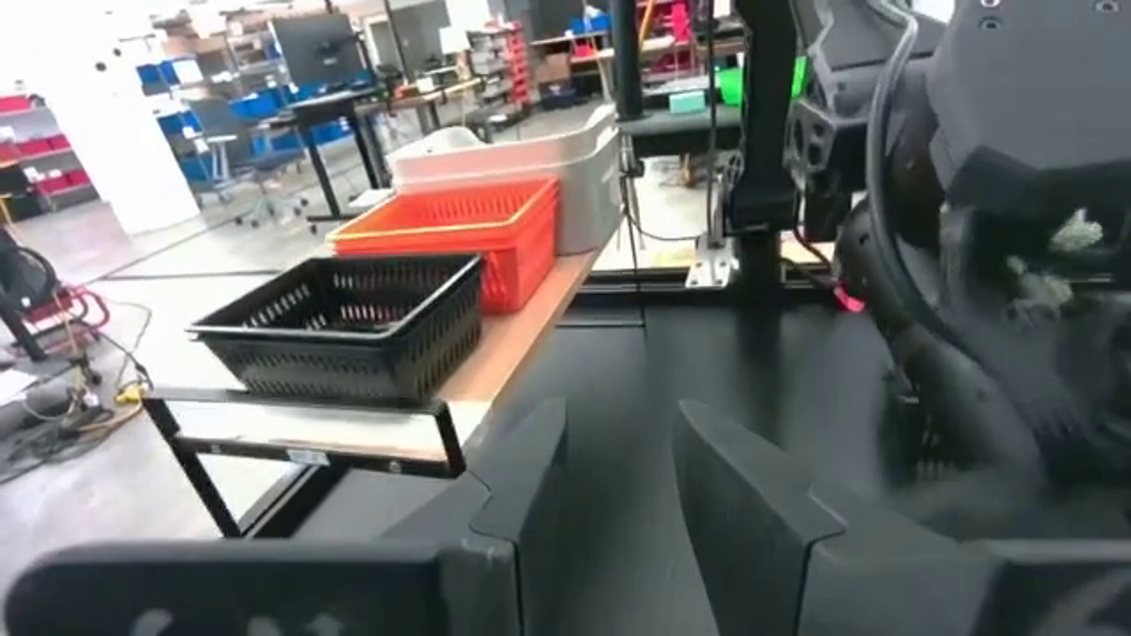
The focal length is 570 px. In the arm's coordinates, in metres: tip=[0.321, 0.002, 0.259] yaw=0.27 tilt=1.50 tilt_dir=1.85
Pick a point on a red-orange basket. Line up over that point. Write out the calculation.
Red-orange basket: at (465, 228)
Going straight down, the gripper lands: below the image
Gap right in the image: about -0.086 m
Gap up in the image: about 0.285 m
Image right, in the arm's axes = (cos(yaw), sin(yaw)) = (cos(0.27), sin(0.27)) = (0.964, 0.267)
Image up, in the arm's axes = (-sin(yaw), cos(yaw)) = (-0.267, 0.964)
Move = gap right * image right + gap up * image up = -0.086 * (0.964, 0.267) + 0.285 * (-0.267, 0.964) = (-0.159, 0.252) m
Goal = tip + move = (0.321, 0.002) + (-0.159, 0.252) = (0.162, 0.254) m
Distance to move = sqrt((-0.159)^2 + 0.252^2) = 0.298 m
Lined up before the move (within 0.02 m)? 0.298 >= 0.02, so no
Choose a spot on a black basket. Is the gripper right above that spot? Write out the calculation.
Black basket: at (301, 345)
Going straight down, the gripper lands: below the image
Gap right in the image: about -0.168 m
Gap up in the image: about 0.190 m
Image right, in the arm's axes = (cos(yaw), sin(yaw)) = (cos(0.27), sin(0.27)) = (0.964, 0.267)
Image up, in the arm's axes = (-sin(yaw), cos(yaw)) = (-0.267, 0.964)
Move = gap right * image right + gap up * image up = -0.168 * (0.964, 0.267) + 0.190 * (-0.267, 0.964) = (-0.213, 0.138) m
Goal = tip + move = (0.321, 0.002) + (-0.213, 0.138) = (0.108, 0.140) m
Distance to move = sqrt((-0.213)^2 + 0.138^2) = 0.254 m
Lined up (within 0.02 m)? 0.254 >= 0.02, so no
